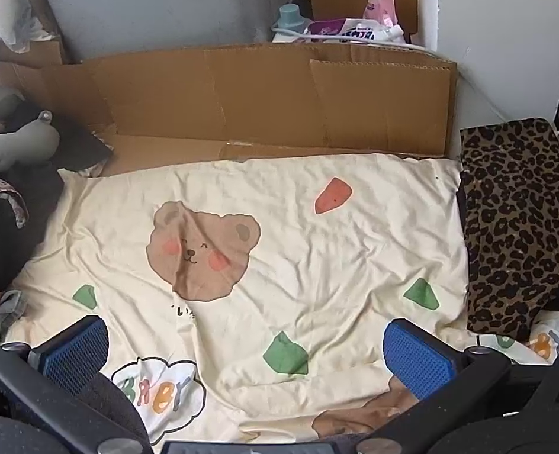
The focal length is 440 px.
Prompt: What's the distance from my viewpoint to the point at 545,319, in millimetres?
Response: 541

Prompt: Checking: how far is the point at 337,232 from my camera right now, in millimetres?
Response: 708

Prompt: Estimate how far the point at 545,319 lies from the point at 283,110 in the physical scene. Use millimetres.
Response: 582

